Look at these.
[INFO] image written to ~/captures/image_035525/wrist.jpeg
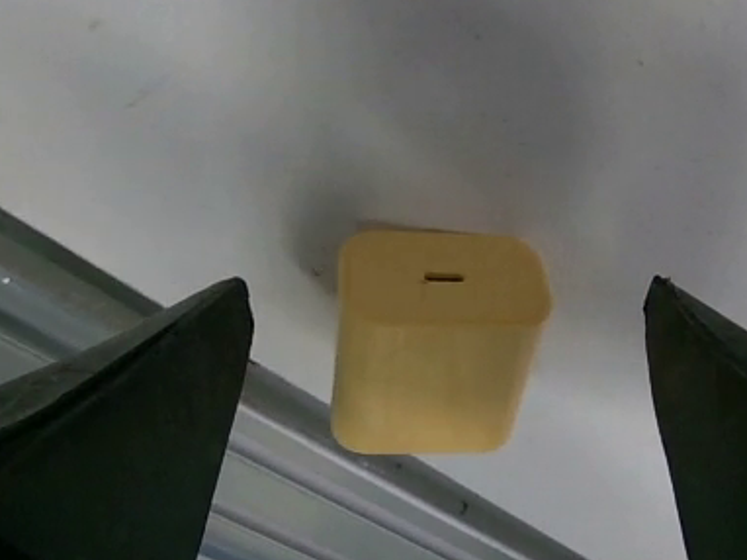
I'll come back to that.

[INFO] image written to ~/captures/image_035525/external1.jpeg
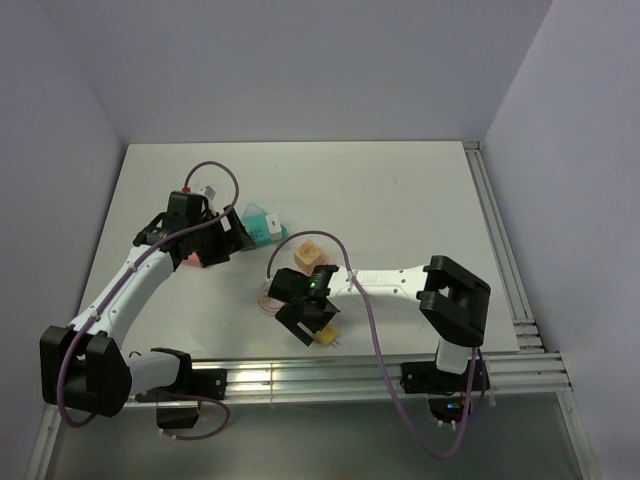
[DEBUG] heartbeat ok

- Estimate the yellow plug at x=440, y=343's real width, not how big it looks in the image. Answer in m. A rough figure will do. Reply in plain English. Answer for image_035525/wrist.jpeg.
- 0.04 metres or so.
